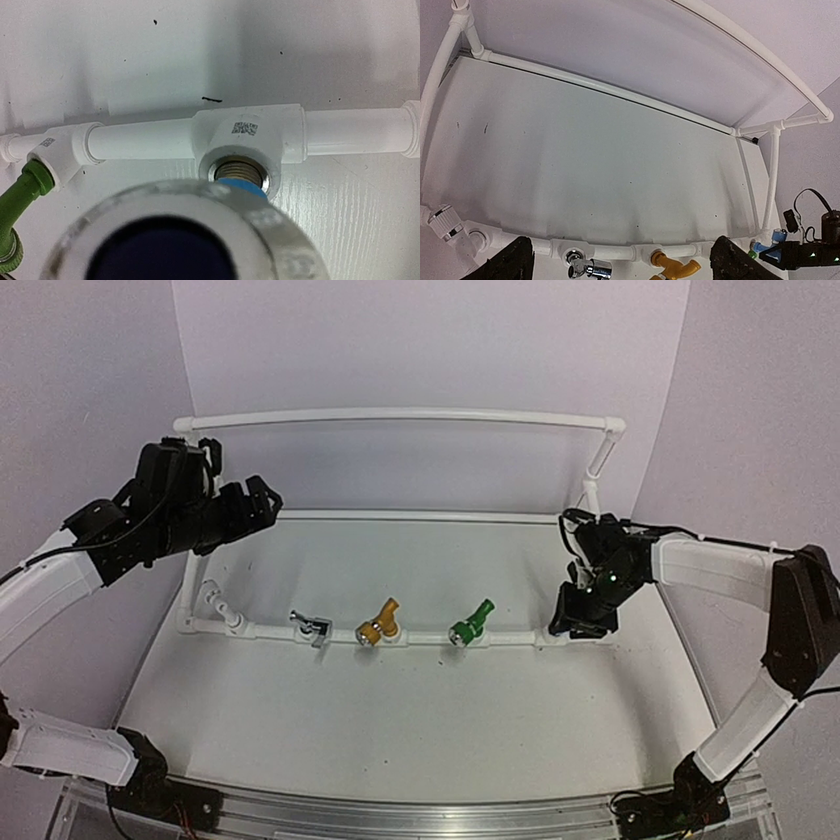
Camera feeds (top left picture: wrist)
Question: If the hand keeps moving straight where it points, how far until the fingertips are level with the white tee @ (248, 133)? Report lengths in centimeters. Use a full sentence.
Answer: For the fingertips to be even with the white tee @ (248, 133), the arm must advance 3.7 cm.

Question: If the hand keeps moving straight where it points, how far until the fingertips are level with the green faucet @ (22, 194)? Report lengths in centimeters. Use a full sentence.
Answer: For the fingertips to be even with the green faucet @ (22, 194), the arm must advance 3.6 cm.

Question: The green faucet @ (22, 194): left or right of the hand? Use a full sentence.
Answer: Aligning the TCP with the green faucet @ (22, 194) requires a shift to the left.

